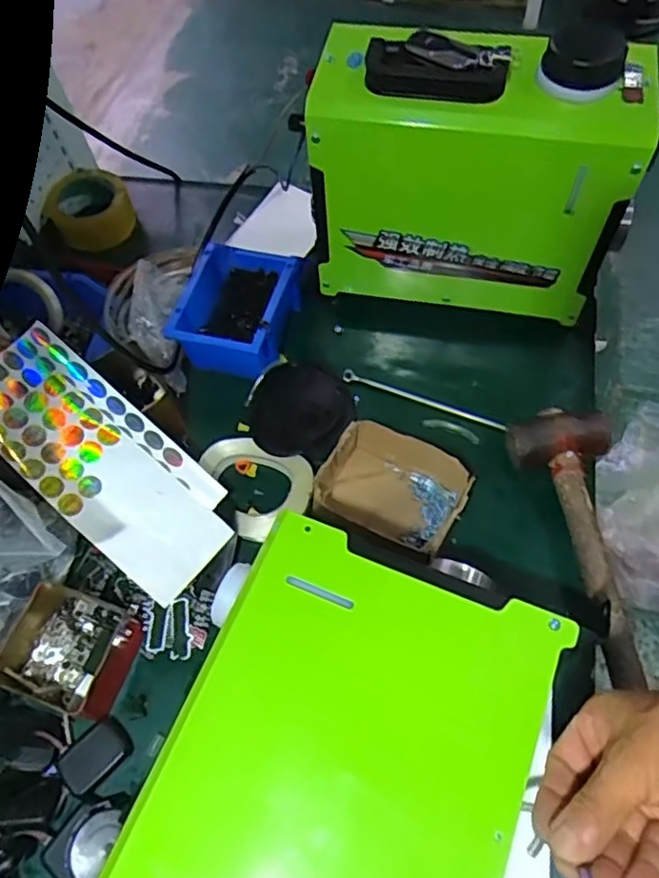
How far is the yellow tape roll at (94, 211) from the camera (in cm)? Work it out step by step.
Edge pixels: (41, 214), (136, 213)
Physical span ≈ 13.1 cm
Span in pixels = √((136 - 41)² + (214 - 213)²) = 95 px
Focal length ≈ 630 px
Depth = focal length × physical span / span in pixels = 630 × 13.1 / 95 = 86.9 cm
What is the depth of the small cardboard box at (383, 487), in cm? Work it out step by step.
Edge pixels: (324, 461), (461, 513)
Physical span ≈ 14.6 cm
Span in pixels = √((461 - 324)² + (513 - 461)²) = 147 px
Depth = focal length × physical span / span in pixels = 630 × 14.6 / 147 = 62.6 cm
